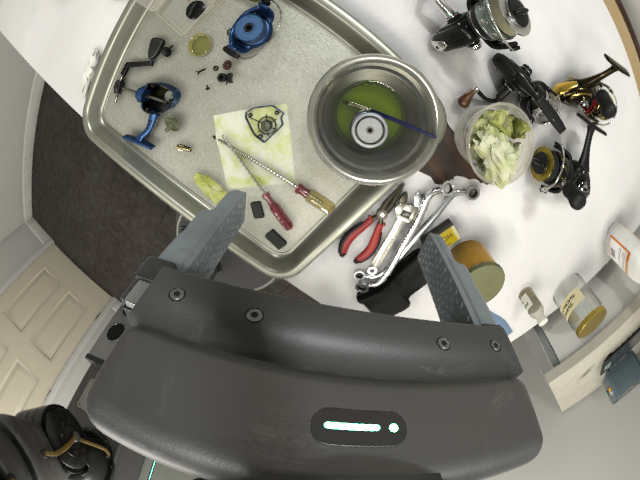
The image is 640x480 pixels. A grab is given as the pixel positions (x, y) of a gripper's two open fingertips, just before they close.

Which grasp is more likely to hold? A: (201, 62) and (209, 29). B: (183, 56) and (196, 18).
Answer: A

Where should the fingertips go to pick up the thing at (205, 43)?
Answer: [[194, 65], [209, 26]]

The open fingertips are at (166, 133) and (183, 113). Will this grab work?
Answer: Yes

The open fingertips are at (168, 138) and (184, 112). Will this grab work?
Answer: Yes

